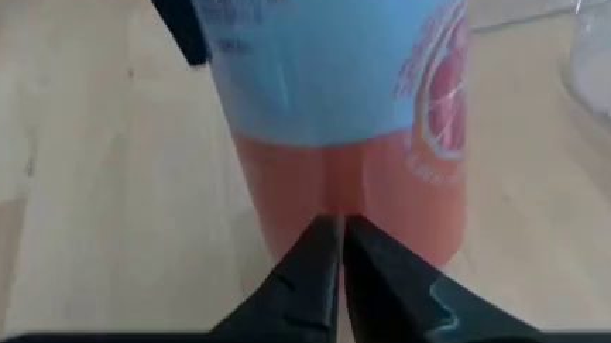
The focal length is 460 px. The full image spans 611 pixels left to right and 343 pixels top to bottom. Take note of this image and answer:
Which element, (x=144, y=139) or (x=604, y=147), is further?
(x=144, y=139)

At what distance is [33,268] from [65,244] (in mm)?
16

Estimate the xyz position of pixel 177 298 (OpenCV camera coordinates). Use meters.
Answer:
(-0.050, 0.049, 0.178)

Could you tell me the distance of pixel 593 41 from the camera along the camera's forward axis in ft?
0.753

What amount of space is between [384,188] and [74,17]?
28.9 cm

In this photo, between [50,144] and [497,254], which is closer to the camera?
[497,254]

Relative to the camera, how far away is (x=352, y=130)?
104 mm

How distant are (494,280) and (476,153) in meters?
0.058

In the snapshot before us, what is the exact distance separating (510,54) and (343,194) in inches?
6.50

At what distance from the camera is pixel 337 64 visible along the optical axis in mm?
95

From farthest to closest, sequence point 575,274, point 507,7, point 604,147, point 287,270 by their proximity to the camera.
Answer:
point 507,7 > point 604,147 > point 575,274 > point 287,270

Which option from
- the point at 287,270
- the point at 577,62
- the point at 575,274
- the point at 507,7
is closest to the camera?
the point at 287,270

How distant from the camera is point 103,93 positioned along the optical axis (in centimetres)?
25.7

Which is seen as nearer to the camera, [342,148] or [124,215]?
[342,148]

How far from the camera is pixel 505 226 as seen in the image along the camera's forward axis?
0.177 meters

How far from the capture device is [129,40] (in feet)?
0.939

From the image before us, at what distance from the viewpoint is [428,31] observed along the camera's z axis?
0.318ft

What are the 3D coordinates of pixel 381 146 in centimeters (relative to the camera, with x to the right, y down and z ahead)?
(1.8, -0.6, 10.8)

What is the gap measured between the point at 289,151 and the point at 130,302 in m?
0.112

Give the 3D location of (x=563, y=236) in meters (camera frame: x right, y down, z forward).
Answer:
(0.096, 0.024, 0.172)

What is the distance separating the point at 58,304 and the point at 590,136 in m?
0.232

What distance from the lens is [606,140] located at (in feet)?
0.636

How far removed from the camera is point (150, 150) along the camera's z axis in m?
0.226
